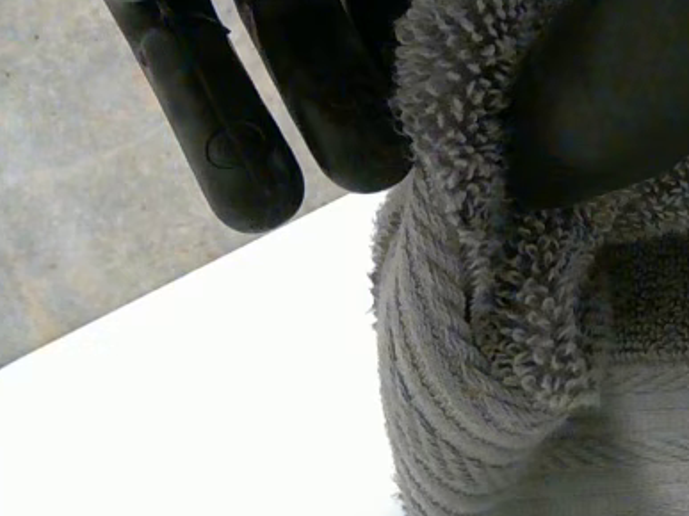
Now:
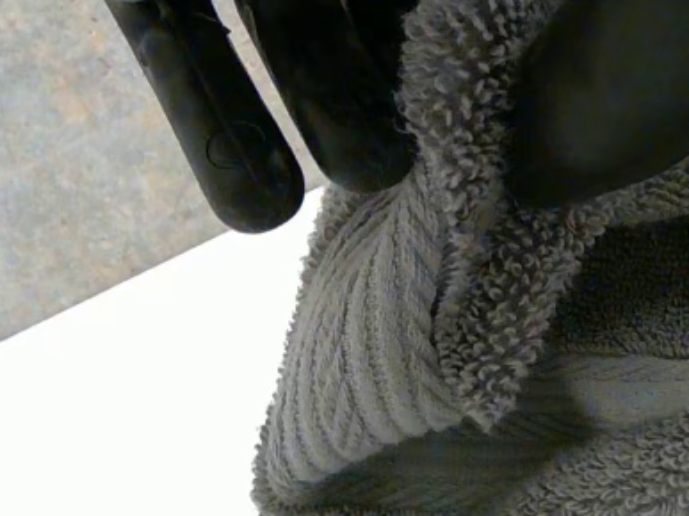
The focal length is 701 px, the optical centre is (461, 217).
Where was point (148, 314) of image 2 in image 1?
[229, 299]
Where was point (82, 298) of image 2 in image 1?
[162, 283]
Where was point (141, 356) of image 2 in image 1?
[227, 342]
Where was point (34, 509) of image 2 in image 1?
[136, 492]
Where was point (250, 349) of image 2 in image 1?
[336, 337]
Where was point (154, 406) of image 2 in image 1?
[244, 392]
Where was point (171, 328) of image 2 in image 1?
[254, 314]
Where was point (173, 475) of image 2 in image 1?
[271, 462]
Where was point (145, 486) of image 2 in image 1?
[243, 472]
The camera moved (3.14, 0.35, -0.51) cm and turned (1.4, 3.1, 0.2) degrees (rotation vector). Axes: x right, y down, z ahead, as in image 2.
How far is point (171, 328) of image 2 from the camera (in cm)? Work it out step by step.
In image 1: (254, 314)
Lens distortion: small
With the camera's turn undone = (254, 314) rotated by (-1.4, -3.1, -0.2) degrees = (212, 334)
Shift in x = 212 − 171 = 41 px
Pixels from centre = 212 − 461 = -249 px
Depth = (focal length × move right − pixels from centre × move ahead) ÷ shift = (701 × 3.14 − (-249) × (-0.51)) ÷ 41 = (2201.14 − 126.99) ÷ 41 = 2074.15 ÷ 41 = 50.6 cm
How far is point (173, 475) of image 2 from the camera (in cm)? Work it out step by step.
In image 1: (271, 462)
Lens distortion: small
With the camera's turn undone = (271, 462) rotated by (-1.4, -3.1, -0.2) degrees = (229, 486)
Shift in x = 229 − 173 = 56 px
Pixels from centre = 229 − 461 = -232 px
Depth = (focal length × move right − pixels from centre × move ahead) ÷ shift = (701 × 3.14 − (-232) × (-0.51)) ÷ 56 = (2201.14 − 118.32) ÷ 56 = 2082.82 ÷ 56 = 37.2 cm
